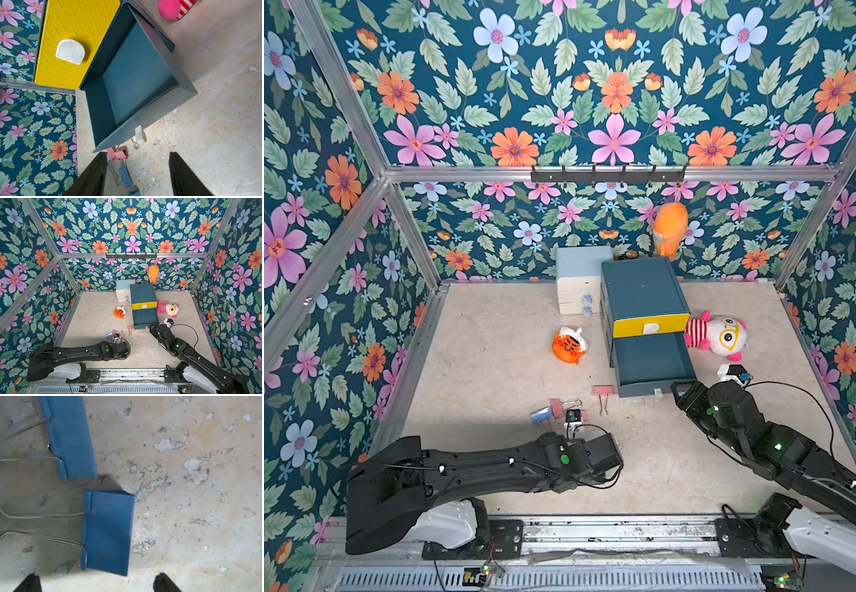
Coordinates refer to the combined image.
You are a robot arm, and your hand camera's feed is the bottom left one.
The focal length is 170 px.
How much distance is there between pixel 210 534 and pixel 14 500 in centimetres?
15.8

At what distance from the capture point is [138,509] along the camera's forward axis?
137 millimetres

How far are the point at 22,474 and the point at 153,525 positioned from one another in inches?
4.13

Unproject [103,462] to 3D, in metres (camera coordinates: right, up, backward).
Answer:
(-0.021, 0.022, -0.123)

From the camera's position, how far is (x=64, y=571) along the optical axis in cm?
12.6

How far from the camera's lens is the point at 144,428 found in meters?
0.13

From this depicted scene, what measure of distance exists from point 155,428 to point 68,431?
6.7 centimetres

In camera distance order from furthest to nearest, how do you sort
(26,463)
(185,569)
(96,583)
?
(185,569), (96,583), (26,463)

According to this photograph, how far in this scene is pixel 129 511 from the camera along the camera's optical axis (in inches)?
4.34

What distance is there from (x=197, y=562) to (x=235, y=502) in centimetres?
5.9

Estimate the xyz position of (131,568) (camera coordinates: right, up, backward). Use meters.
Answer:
(-0.001, -0.056, -0.143)

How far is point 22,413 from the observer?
10.0cm

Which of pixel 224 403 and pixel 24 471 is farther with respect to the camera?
pixel 224 403

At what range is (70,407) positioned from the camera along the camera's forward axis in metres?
0.09

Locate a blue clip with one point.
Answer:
(107, 532)

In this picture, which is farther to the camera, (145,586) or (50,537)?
(145,586)

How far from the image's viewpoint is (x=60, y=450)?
0.10 metres

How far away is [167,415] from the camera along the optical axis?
5.23 inches
